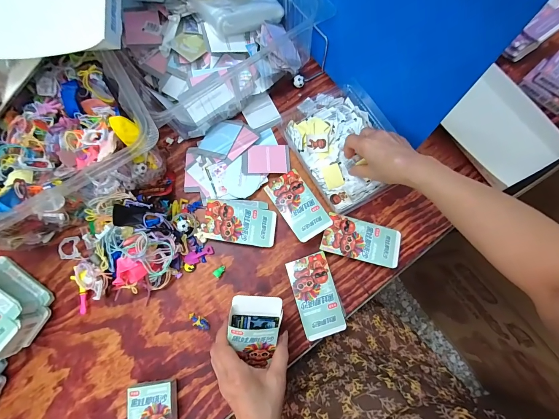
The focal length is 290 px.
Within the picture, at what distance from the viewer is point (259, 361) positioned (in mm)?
392

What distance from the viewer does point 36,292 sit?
48.2cm

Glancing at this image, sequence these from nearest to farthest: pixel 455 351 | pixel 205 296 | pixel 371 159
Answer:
pixel 371 159 < pixel 205 296 < pixel 455 351

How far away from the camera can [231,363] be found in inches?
13.94

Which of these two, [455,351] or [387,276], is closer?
[387,276]

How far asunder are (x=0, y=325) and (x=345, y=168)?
0.588 m

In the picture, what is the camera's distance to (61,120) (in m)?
0.496

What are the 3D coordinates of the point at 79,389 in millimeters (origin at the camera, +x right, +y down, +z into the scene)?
(-316, 284, 456)

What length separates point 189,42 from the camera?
0.534 metres

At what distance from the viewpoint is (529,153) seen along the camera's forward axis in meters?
0.545

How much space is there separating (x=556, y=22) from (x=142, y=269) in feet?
2.824

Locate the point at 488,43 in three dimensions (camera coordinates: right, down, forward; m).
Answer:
(0.227, -0.180, 0.314)

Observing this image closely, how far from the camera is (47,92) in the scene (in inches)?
20.51

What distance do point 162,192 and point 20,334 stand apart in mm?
305

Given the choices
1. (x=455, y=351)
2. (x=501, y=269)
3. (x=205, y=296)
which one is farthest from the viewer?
(x=455, y=351)

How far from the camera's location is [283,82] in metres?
0.589

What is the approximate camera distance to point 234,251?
1.645 ft

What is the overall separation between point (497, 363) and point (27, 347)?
1.097 metres

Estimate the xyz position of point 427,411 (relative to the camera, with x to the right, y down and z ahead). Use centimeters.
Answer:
(12.5, 17.1, 24.6)

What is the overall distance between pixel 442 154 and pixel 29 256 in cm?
78.0

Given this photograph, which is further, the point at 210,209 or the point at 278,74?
the point at 278,74

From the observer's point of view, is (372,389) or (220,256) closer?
(372,389)

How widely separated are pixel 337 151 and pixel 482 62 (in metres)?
0.226
